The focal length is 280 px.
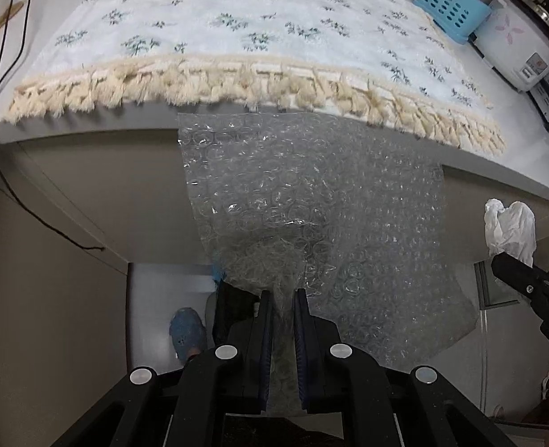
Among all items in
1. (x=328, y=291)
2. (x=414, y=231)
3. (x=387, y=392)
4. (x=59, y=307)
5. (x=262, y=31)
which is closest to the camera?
(x=387, y=392)

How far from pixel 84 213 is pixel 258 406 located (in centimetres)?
51.9

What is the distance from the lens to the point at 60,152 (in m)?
0.254

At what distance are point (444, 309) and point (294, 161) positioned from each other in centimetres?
15.3

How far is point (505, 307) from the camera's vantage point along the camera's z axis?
102.3 centimetres

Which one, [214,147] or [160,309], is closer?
[214,147]

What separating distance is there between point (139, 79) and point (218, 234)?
0.160m

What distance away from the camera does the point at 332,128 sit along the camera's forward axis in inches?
6.48

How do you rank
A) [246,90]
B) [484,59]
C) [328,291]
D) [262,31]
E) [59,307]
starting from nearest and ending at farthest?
[328,291]
[246,90]
[262,31]
[59,307]
[484,59]

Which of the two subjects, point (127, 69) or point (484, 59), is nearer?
point (127, 69)

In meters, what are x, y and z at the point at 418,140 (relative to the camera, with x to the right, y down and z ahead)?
(0.149, -0.088, 0.250)

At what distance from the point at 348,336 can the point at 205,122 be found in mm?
149

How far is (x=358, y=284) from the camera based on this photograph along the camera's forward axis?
6.07 inches

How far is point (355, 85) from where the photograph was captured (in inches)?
9.08

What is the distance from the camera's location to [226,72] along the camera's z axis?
0.205 metres

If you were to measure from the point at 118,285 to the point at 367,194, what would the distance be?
2.606ft

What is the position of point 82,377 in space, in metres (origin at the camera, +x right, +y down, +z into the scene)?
(-0.436, 0.338, 0.431)

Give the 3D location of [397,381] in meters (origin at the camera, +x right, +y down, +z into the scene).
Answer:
(0.038, 0.048, 0.068)

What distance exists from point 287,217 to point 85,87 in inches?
8.26

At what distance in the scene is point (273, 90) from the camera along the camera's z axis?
208mm

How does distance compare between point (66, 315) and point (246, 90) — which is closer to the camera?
point (246, 90)

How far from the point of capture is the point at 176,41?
8.50 inches

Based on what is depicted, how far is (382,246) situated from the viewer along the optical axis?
165 millimetres
